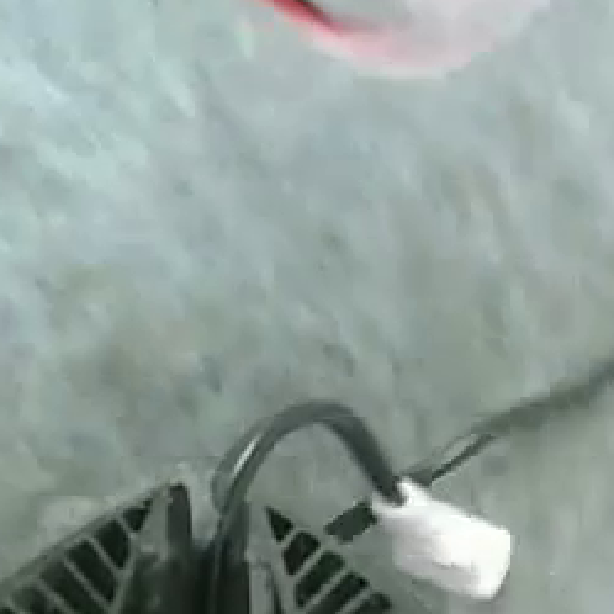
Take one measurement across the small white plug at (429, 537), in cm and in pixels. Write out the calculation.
Real size ≈ 3.5 cm
Endpoints: (371, 507), (505, 576)
Apparent size = √((505 - 371)² + (576 - 507)²) = 151 px
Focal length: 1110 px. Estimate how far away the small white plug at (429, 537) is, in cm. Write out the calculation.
Depth = focal length × real size / apparent size = 1110 × 3.5 / 151 = 25.7 cm
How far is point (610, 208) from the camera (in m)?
0.29
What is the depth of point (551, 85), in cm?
30.2
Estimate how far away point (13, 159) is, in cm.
25.0
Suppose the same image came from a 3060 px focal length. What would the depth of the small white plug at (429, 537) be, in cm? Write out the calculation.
Depth = focal length × real size / apparent size = 3060 × 3.5 / 151 = 70.9 cm
